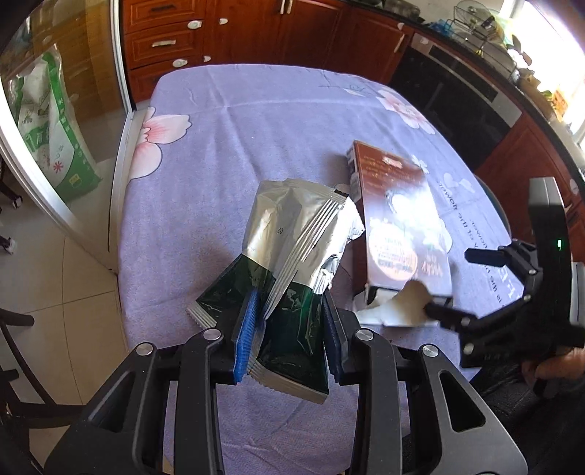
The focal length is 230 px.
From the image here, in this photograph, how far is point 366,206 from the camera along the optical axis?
0.172 metres

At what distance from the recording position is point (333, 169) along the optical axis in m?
0.236

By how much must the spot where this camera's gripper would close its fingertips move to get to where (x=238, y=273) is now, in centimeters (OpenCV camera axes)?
(-2.7, -1.4, -0.6)

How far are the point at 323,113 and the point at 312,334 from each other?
1.013ft

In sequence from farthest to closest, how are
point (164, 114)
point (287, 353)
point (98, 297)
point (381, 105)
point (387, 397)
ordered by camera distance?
point (98, 297), point (381, 105), point (164, 114), point (287, 353), point (387, 397)

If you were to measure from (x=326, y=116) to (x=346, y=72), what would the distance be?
1179 mm

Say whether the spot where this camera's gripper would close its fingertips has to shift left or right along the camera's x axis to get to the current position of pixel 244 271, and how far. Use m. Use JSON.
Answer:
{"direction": "left", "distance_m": 0.023}

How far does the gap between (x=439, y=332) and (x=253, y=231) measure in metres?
0.196

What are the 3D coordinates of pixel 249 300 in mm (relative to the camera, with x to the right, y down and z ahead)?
(-16, 28, 97)

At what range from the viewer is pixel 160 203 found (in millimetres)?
175

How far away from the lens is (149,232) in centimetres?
16.0

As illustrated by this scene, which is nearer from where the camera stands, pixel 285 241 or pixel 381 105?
pixel 285 241

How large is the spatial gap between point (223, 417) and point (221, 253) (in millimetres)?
121

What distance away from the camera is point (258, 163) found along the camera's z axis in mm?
218

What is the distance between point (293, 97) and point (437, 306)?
1.129 ft

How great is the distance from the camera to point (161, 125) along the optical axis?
0.225 m

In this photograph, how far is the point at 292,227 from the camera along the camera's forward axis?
11.6 cm

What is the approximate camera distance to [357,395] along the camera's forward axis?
128 millimetres

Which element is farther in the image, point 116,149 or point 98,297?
point 116,149

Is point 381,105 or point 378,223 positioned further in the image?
point 381,105

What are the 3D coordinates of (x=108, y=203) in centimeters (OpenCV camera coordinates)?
(-68.5, -13.0, 65.9)

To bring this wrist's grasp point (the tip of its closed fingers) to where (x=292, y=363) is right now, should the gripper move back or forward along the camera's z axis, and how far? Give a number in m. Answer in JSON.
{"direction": "back", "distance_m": 0.038}

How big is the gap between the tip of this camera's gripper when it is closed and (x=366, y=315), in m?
0.067

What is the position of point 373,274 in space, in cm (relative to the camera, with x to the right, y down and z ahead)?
(6.0, 2.6, 14.4)

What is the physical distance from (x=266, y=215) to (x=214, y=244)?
6.2 centimetres

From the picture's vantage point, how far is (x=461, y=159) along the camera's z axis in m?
0.365

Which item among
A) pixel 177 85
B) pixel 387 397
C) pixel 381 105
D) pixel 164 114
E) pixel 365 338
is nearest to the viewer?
pixel 387 397
